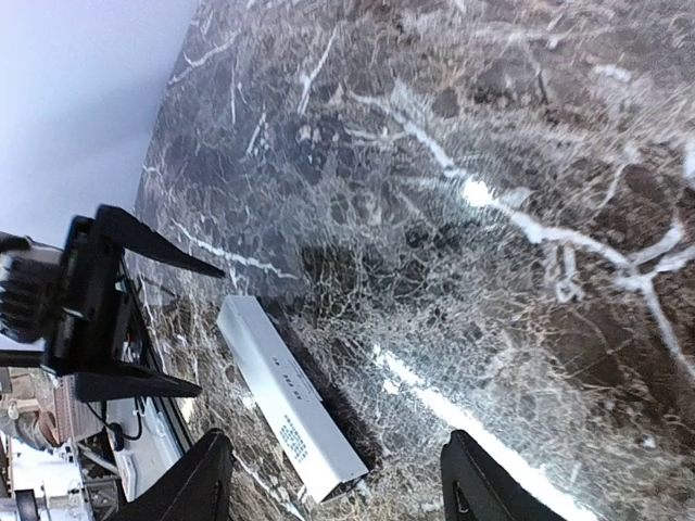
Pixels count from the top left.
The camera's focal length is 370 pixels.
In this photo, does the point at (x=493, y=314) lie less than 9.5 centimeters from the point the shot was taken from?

no

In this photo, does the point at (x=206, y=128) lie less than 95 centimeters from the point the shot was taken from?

yes

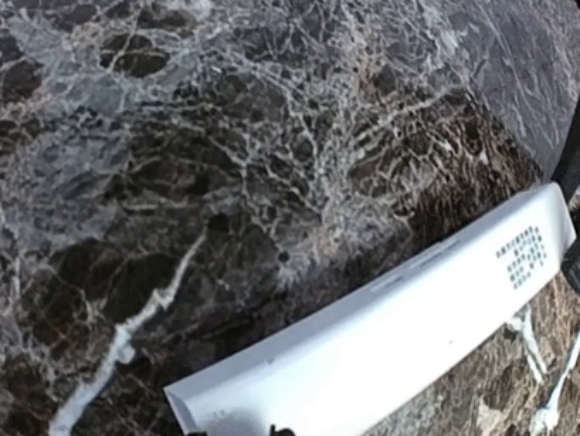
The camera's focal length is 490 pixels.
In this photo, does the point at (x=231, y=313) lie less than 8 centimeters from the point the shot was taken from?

no

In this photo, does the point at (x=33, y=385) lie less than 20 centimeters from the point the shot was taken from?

yes

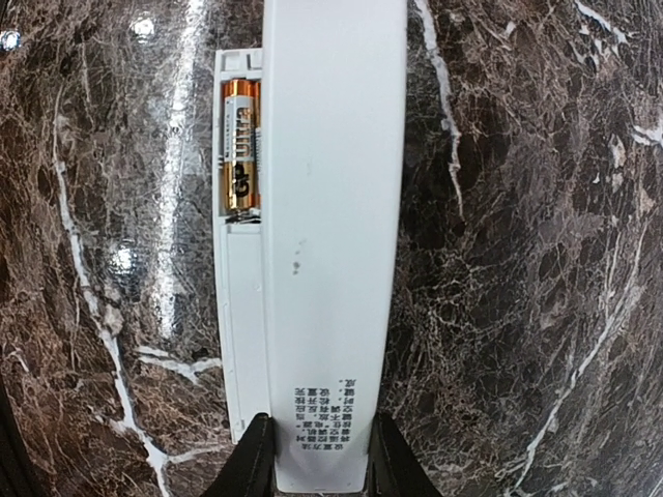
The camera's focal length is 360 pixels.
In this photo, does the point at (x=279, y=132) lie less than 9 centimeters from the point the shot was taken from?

yes

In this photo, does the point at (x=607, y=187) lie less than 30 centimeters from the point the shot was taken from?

yes

